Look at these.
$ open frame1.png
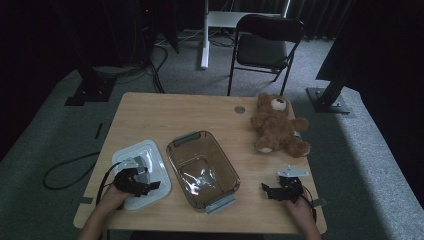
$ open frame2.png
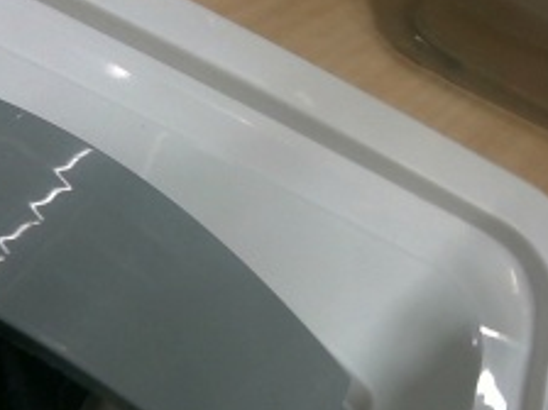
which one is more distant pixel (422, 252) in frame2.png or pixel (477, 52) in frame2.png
I'd go with pixel (477, 52) in frame2.png.

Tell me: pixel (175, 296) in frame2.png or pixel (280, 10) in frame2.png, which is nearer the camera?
That would be pixel (175, 296) in frame2.png.

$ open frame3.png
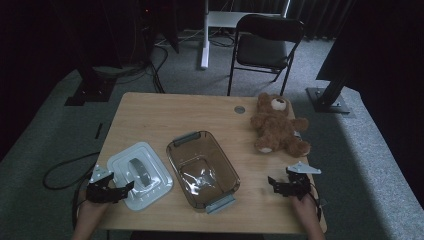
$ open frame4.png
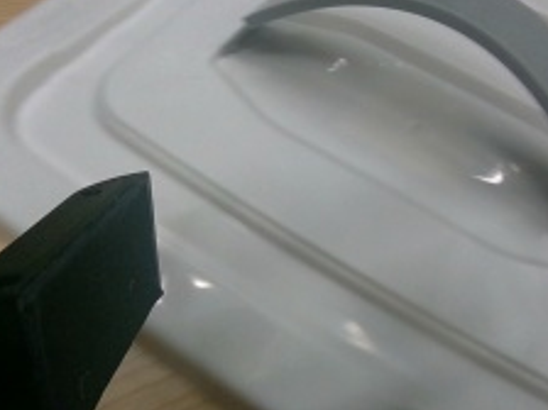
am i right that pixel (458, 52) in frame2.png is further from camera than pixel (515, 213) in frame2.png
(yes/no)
yes

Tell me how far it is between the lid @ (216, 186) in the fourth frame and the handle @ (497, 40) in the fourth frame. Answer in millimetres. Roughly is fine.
Close to 79 mm.

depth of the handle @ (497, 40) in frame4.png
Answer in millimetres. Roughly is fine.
The depth is 112 mm.

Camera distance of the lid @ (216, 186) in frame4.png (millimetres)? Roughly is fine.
145 mm or so.

